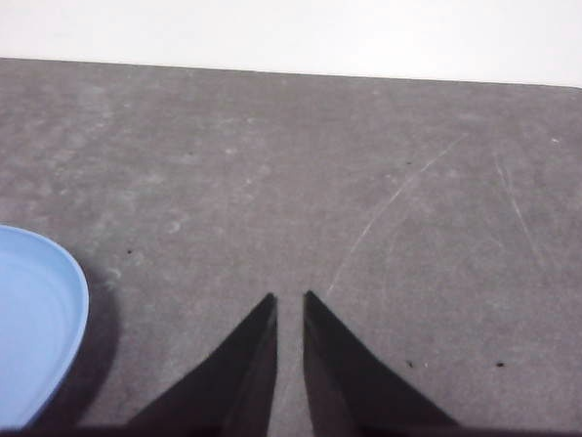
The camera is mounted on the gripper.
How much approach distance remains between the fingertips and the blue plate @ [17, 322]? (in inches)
About 4.6 inches.
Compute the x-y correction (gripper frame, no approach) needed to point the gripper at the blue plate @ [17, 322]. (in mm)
The gripper should go 162 millimetres left and 90 millimetres down.
